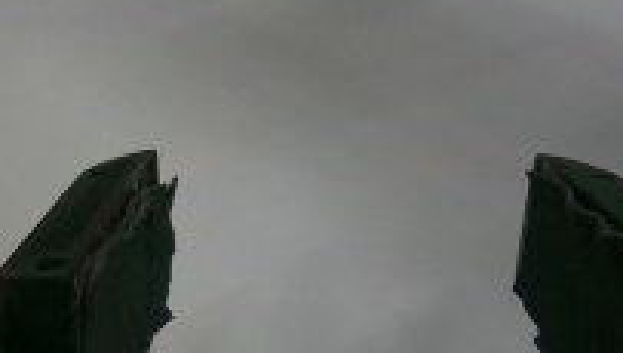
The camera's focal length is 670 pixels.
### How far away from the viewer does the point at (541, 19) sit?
0.316 m.

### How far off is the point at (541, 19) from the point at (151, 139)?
0.190 m.

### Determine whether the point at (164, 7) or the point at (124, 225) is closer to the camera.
The point at (124, 225).

